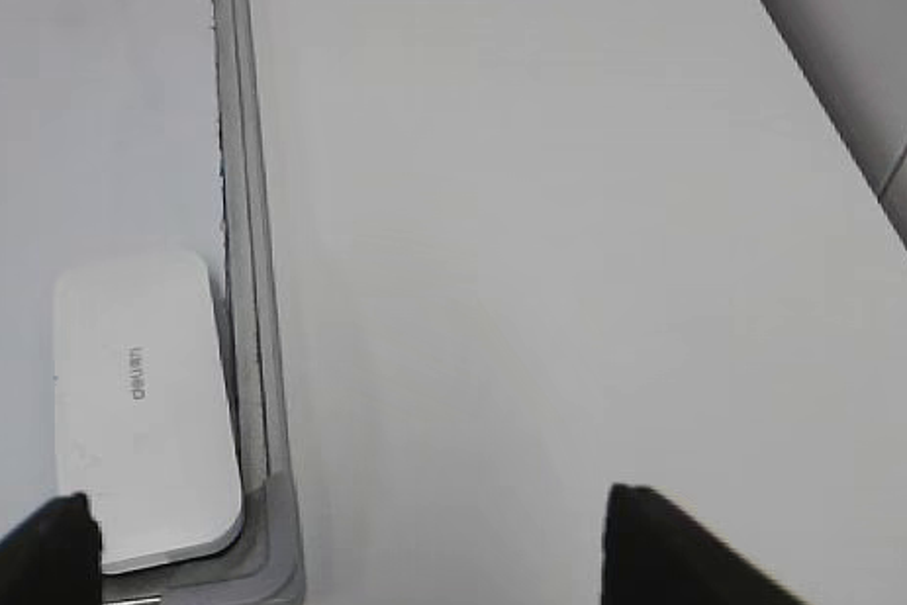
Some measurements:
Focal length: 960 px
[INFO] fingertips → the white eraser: 7.9 inches
